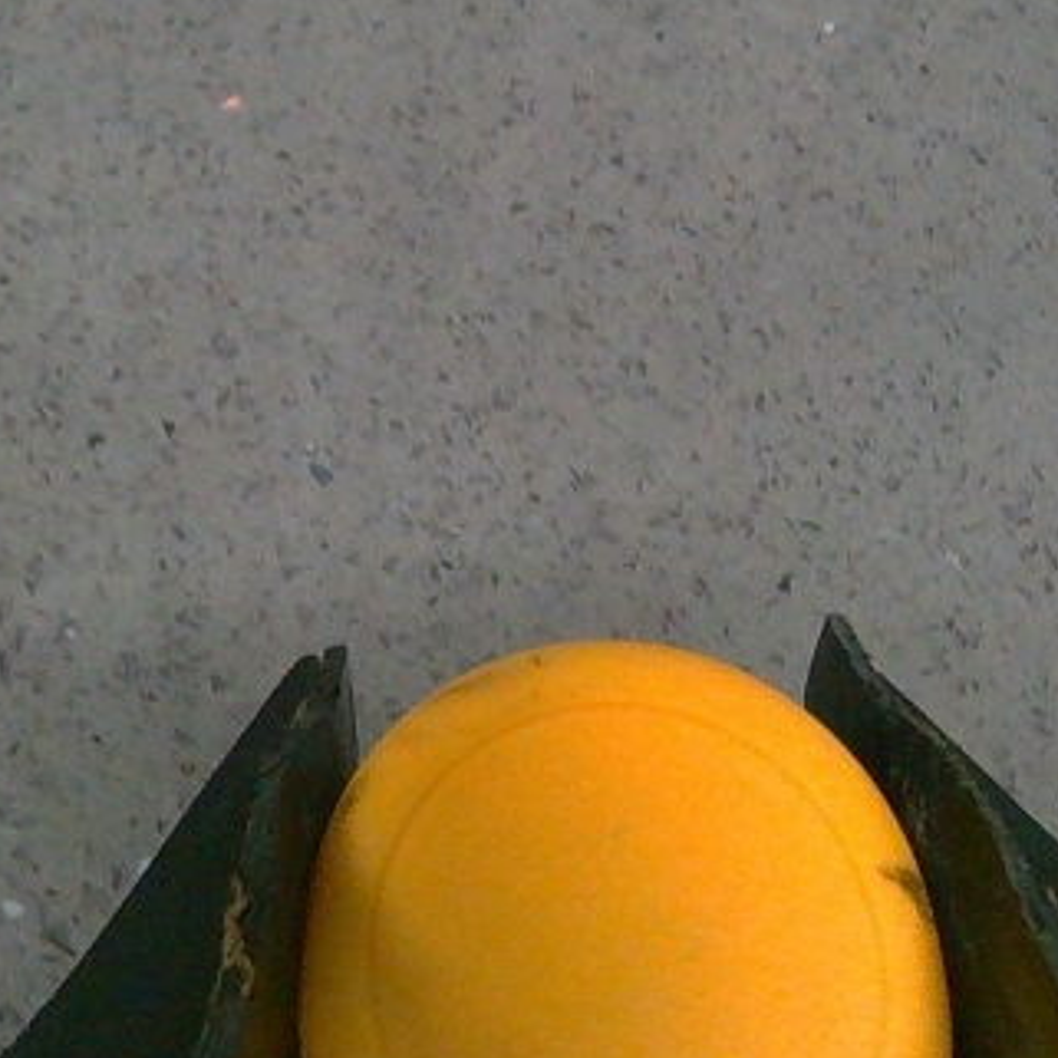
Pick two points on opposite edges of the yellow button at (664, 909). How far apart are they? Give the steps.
True size ≈ 3.5 cm
Opposite edges: (314, 909), (927, 909)
Size in pixels = 927 - 314 = 613 px
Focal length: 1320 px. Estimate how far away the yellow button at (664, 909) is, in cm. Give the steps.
Distance from the camera = focal length × true size / size in pixels = 1320 × 3.5 / 613 = 7.5 cm
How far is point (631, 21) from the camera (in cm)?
26.1
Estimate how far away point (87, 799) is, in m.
0.157
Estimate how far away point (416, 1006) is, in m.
0.072
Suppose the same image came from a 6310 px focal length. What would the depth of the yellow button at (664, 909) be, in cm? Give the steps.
Distance from the camera = focal length × true size / size in pixels = 6310 × 3.5 / 613 = 36.0 cm
